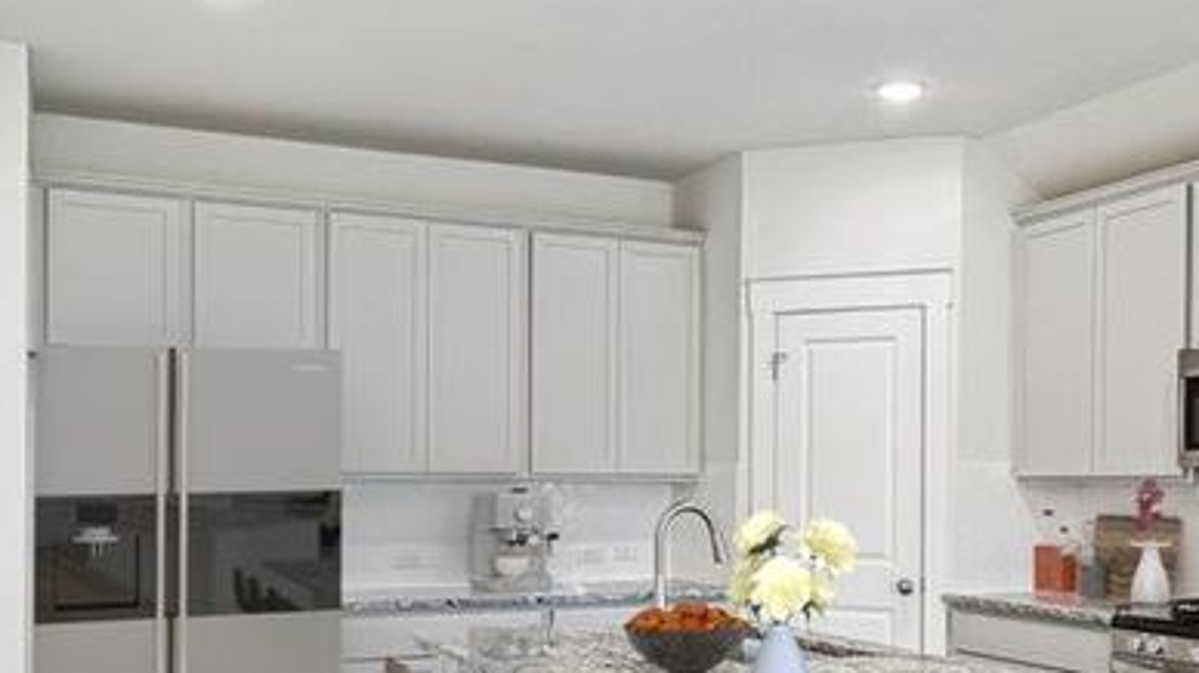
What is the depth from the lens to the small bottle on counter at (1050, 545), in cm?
535.9
